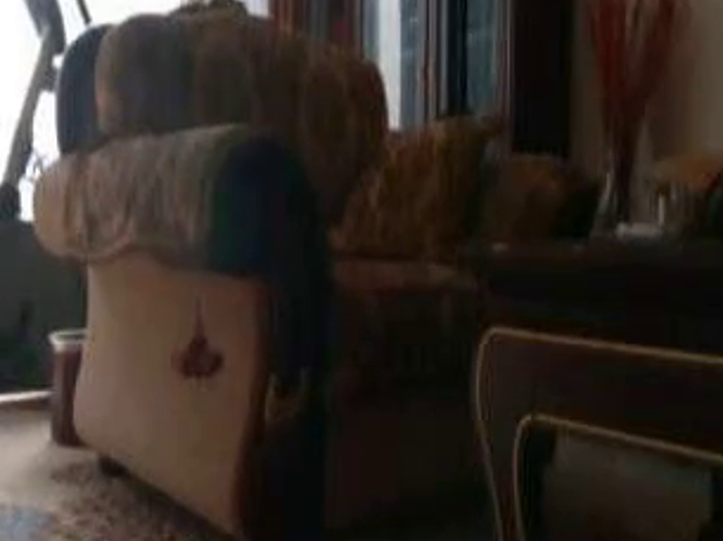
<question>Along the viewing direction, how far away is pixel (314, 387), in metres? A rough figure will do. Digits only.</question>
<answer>1.54</answer>
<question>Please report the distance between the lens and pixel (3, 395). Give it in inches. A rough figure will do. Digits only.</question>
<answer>108</answer>
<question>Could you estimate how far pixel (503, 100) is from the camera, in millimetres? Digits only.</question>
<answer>3334</answer>
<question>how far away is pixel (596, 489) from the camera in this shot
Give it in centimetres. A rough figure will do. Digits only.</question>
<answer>214</answer>
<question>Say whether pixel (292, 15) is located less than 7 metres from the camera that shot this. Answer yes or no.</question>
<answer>Yes</answer>
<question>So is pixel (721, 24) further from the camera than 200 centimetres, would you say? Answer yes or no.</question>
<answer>Yes</answer>
